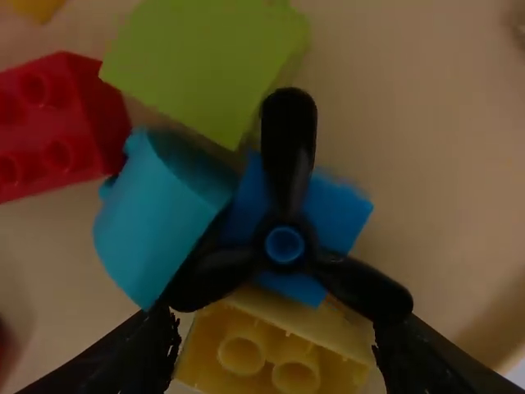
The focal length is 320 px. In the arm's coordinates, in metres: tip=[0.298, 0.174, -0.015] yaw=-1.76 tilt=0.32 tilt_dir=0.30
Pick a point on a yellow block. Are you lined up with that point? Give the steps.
Yellow block: at (267, 336)
Spot straight below the gripper: (271, 316)
Error right in the image ≈ 0.002 m
Error up in the image ≈ 0.001 m
Image right, in the arm's axes = (cos(yaw), sin(yaw)) = (cos(-1.76), sin(-1.76)) = (-0.188, -0.982)
Image up, in the arm's axes = (-sin(yaw), cos(yaw)) = (0.982, -0.188)
Move = error right * image right + error up * image up = 0.002 * (-0.188, -0.982) + 0.001 * (0.982, -0.188) = (0.001, -0.002) m
New position = tip + move = (0.298, 0.174) + (0.001, -0.002) = (0.299, 0.172) m
Length of the move = sqrt(0.001^2 + (-0.002)^2) = 0.002 m
Lined up (within 0.02 m)? 0.002 < 0.02, so yes
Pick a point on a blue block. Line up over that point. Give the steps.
Blue block: at (340, 213)
Spot straight below the gripper: (271, 316)
Error right in the image ≈ 0.019 m
Error up in the image ≈ 0.034 m
Image right, in the arm's axes = (cos(yaw), sin(yaw)) = (cos(-1.76), sin(-1.76)) = (-0.188, -0.982)
Image up, in the arm's axes = (-sin(yaw), cos(yaw)) = (0.982, -0.188)
Move = error right * image right + error up * image up = 0.019 * (-0.188, -0.982) + 0.034 * (0.982, -0.188) = (0.030, -0.025) m
New position = tip + move = (0.298, 0.174) + (0.030, -0.025) = (0.328, 0.149) m
Length of the move = sqrt(0.030^2 + (-0.025)^2) = 0.039 m
Lined up before moving (within 0.02 m)? 0.039 >= 0.02, so no
